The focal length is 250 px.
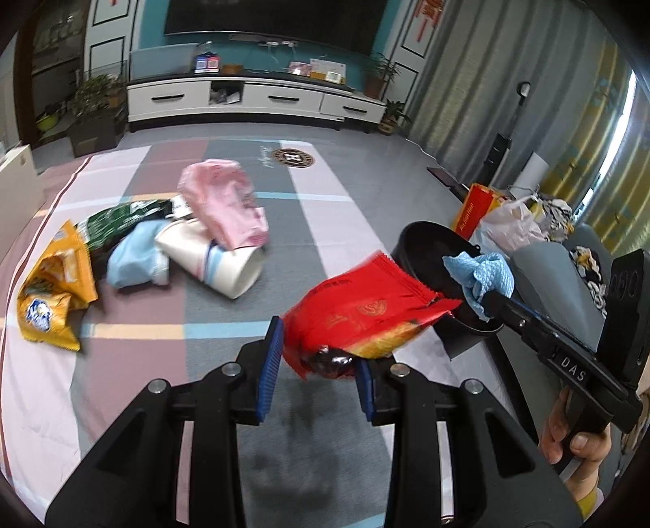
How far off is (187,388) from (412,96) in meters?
2.875

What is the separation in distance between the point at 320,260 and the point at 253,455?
0.722 feet

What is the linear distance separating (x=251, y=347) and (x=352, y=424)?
152mm

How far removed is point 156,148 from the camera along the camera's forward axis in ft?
1.271

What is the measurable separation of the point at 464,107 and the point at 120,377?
260.6cm

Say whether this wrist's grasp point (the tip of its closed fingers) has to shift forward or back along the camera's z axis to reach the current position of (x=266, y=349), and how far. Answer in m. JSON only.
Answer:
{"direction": "back", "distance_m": 0.043}

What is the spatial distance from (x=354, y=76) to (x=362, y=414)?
240.7 centimetres

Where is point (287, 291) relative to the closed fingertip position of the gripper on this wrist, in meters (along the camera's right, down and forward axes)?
(-0.028, -0.003, 0.127)

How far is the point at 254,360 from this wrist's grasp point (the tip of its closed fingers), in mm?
53

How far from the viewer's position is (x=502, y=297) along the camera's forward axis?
0.144m

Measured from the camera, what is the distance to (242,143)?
0.458m

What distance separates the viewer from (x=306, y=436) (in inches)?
6.56

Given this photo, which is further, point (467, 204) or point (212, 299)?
point (467, 204)

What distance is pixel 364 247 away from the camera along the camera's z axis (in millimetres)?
333

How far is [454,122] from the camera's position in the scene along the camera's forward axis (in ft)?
5.900

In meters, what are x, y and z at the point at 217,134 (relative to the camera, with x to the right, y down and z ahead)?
(-0.632, -0.830, 1.398)

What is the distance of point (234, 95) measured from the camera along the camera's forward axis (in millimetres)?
1435

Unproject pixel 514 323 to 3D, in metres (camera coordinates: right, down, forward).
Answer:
(0.140, 0.044, 0.130)

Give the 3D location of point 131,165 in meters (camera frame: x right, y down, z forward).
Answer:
(-0.332, -0.174, 0.339)

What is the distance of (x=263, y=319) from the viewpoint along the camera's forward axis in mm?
230

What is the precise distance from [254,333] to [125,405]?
0.142 m

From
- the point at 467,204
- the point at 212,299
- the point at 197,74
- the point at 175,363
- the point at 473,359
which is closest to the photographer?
the point at 175,363

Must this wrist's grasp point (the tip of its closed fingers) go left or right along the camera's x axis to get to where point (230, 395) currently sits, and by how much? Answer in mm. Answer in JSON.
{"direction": "left", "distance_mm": 25}

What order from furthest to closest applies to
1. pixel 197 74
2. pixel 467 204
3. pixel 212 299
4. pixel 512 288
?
pixel 197 74
pixel 467 204
pixel 212 299
pixel 512 288

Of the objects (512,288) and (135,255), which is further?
(135,255)

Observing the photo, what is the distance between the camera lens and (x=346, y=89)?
65.25 inches
